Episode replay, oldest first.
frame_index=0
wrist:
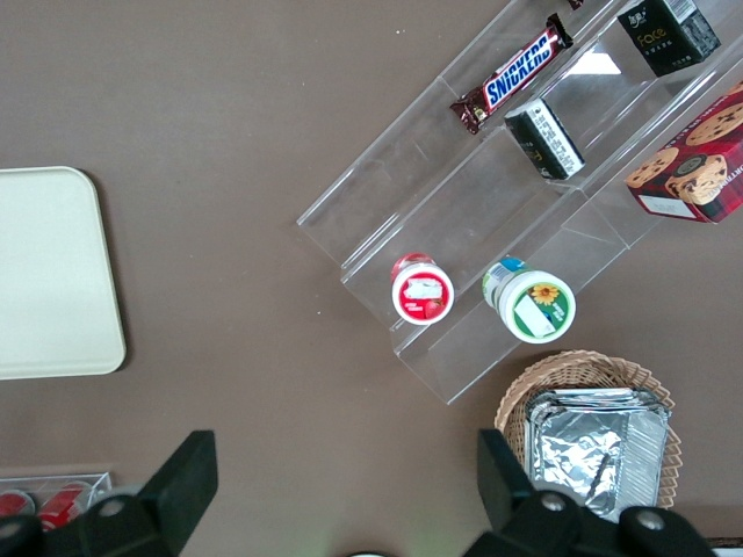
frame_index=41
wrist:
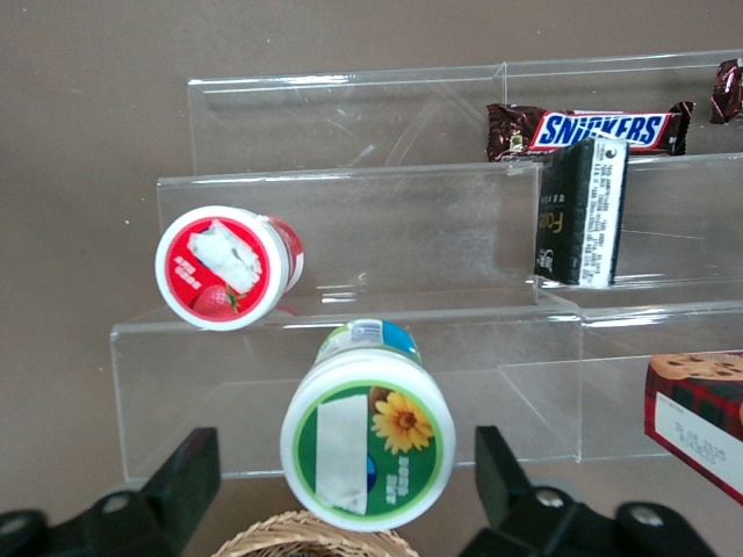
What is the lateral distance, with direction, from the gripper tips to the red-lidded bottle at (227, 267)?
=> 5.5cm left
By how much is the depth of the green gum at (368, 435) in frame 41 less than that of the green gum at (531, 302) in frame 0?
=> 20.3cm
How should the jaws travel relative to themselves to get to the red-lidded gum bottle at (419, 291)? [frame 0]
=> 4.6cm right, then 1.1cm up, then 24.7cm forward
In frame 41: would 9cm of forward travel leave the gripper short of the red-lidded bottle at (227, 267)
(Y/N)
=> N
